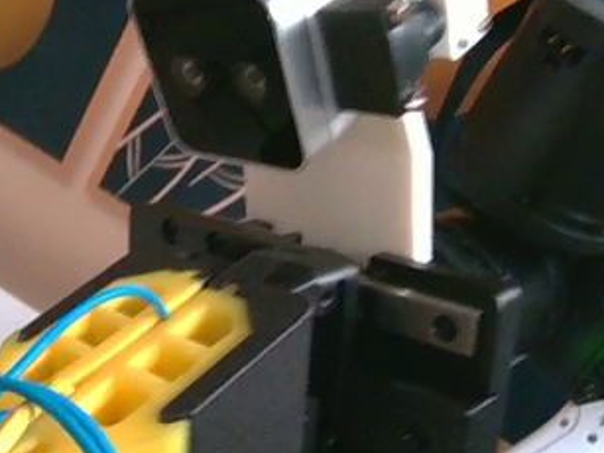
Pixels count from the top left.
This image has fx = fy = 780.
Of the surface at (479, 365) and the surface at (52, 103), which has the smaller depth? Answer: surface at (479, 365)
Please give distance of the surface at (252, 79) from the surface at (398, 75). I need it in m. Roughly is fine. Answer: 0.03
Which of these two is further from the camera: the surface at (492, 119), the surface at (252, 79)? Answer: surface at (492, 119)
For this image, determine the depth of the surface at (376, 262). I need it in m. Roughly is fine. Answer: 0.18
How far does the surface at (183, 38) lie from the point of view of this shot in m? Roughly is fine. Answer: 0.16
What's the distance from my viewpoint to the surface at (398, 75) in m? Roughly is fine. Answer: 0.15
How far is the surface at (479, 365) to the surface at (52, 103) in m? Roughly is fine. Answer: 0.64
